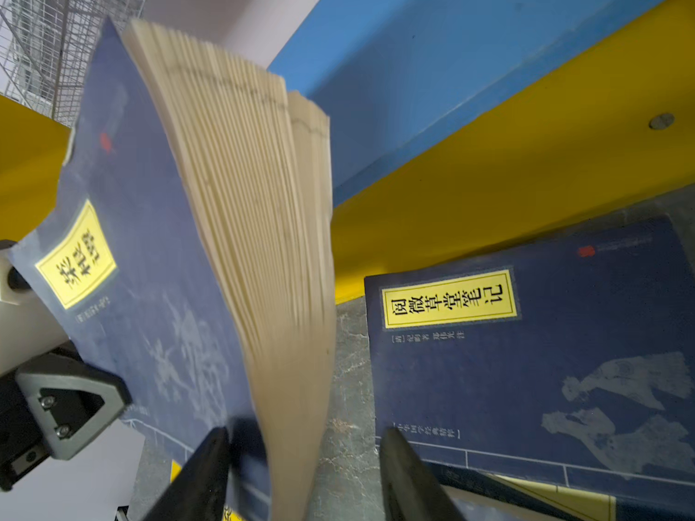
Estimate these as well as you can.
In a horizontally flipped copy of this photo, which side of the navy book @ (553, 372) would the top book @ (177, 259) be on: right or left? right
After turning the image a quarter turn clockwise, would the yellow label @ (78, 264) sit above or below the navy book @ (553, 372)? above
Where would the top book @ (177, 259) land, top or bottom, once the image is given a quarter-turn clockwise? top
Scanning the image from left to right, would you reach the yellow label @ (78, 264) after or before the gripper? before
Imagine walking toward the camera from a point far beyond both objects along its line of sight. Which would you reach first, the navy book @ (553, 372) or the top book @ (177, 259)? the navy book
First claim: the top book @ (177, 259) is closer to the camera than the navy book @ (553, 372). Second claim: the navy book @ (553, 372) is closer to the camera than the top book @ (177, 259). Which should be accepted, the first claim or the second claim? the first claim
